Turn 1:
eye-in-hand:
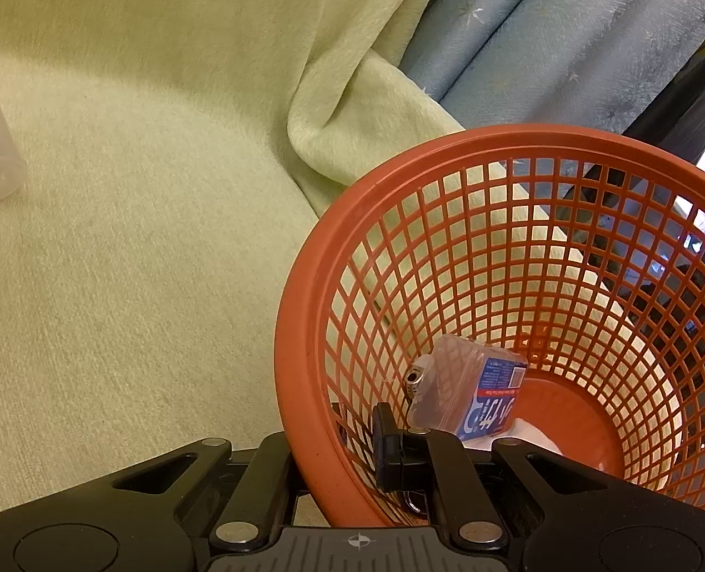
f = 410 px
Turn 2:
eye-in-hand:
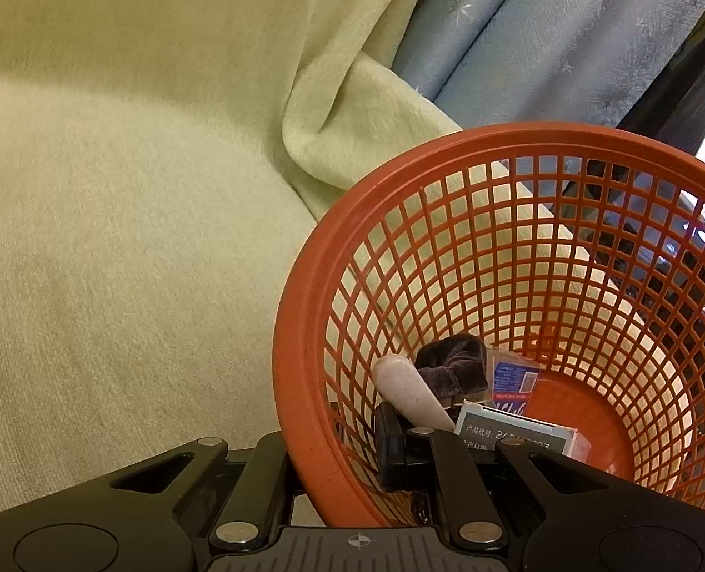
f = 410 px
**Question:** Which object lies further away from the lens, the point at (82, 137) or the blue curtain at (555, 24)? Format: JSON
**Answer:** {"value": "blue curtain at (555, 24)"}

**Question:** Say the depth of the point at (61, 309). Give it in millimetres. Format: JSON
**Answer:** {"value_mm": 165}

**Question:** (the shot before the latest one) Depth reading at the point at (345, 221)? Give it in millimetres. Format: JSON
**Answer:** {"value_mm": 149}

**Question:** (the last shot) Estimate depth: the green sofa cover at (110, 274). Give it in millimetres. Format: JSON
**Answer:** {"value_mm": 202}

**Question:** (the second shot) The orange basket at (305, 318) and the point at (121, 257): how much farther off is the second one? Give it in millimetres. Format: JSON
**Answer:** {"value_mm": 93}

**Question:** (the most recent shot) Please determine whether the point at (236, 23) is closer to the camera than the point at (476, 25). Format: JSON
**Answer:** {"value": true}

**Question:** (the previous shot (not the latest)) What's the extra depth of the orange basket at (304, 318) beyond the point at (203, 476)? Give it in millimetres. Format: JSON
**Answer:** {"value_mm": 45}

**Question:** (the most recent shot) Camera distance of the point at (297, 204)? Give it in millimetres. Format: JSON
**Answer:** {"value_mm": 454}

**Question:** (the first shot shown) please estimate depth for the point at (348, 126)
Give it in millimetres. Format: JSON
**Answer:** {"value_mm": 451}

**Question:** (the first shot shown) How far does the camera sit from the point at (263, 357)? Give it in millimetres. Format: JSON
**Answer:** {"value_mm": 236}

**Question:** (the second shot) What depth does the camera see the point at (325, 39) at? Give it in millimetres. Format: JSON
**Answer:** {"value_mm": 435}

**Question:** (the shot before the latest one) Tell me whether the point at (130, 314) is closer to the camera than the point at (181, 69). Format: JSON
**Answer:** {"value": true}

